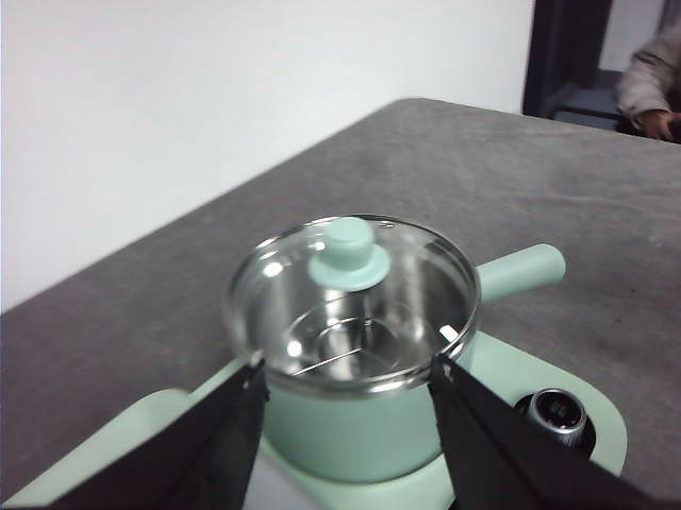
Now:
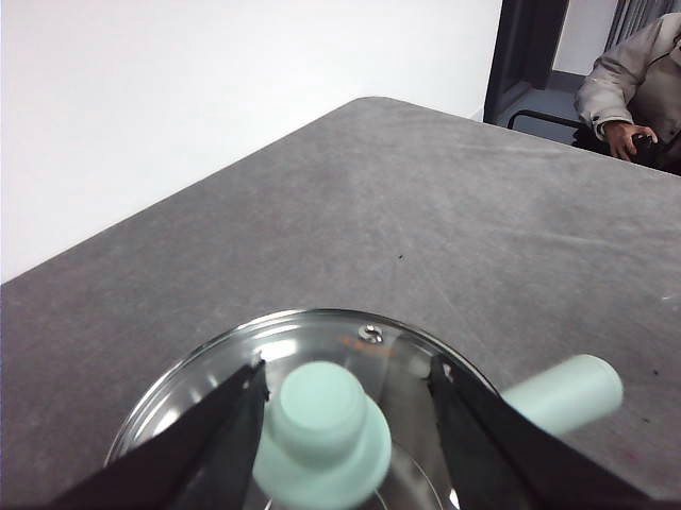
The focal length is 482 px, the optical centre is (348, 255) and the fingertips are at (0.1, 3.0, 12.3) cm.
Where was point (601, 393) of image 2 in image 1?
[549, 268]
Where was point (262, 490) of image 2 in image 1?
[315, 281]
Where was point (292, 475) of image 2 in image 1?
[332, 273]
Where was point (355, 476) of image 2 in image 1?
[368, 275]
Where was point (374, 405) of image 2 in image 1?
[380, 248]
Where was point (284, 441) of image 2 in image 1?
[327, 254]
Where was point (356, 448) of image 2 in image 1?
[368, 264]
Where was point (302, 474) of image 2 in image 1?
[337, 272]
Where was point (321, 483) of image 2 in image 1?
[349, 276]
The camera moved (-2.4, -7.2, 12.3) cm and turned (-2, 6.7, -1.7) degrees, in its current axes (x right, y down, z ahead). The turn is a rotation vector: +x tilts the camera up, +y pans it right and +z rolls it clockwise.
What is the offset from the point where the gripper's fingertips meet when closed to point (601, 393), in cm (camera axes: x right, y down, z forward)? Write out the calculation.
Same point in image 1: (549, 268)
Lens distortion: small
With the camera's turn undone = (549, 268) rotated by (2, -6.7, 1.7) degrees = (485, 256)
Parallax in y = 256 − 393 = -137 px
Pixels from centre = 256 − 255 = 1 px
Depth = (focal length × move down − pixels from centre × move ahead) ÷ parallax = (482 × (-7.2) − 1 × 12.3) ÷ (-137) = (-3470.4 − 12.3) ÷ (-137) = -3482.7 ÷ (-137) = 25.4 cm
Right of the camera ≈ 13.2 cm
Down from the camera ≈ 7.2 cm
From the fingertips = (right, down, depth) − fingertips = (13.2, 7.2, 25.4) − (0.1, 3.0, 12.3) = (13.1, 4.2, 13.1) cm
If I closed now, would that point be between the fingertips? no
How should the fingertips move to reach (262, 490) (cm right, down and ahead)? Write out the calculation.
Same point in image 1: (315, 281)
Lens distortion: small
With the camera's turn undone = (315, 281) rotated by (2, -6.7, 1.7) degrees = (257, 263)
Parallax in y = 263 − 490 = -227 px
Pixels from centre = 263 − 255 = 8 px
Depth = (focal length × move down − pixels from centre × move ahead) ÷ parallax = (482 × (-7.2) − 8 × 12.3) ÷ (-227) = (-3470.4 − 98.4) ÷ (-227) = -3568.8 ÷ (-227) = 15.7 cm
Right of the camera = (x − centre x) × depth ÷ focal length = (262 − 348) × 15.7 ÷ 482 = -2.8 cm
Down from the camera = (y − centre y) × depth ÷ focal length = (490 − 255) × 15.7 ÷ 482 = 7.7 cm
From the fingertips = (right, down, depth) − fingertips = (-2.8, 7.7, 15.7) − (0.1, 3.0, 12.3) = (-2.9, 4.7, 3.4) cm
If I closed now, would that point be between the fingertips? no
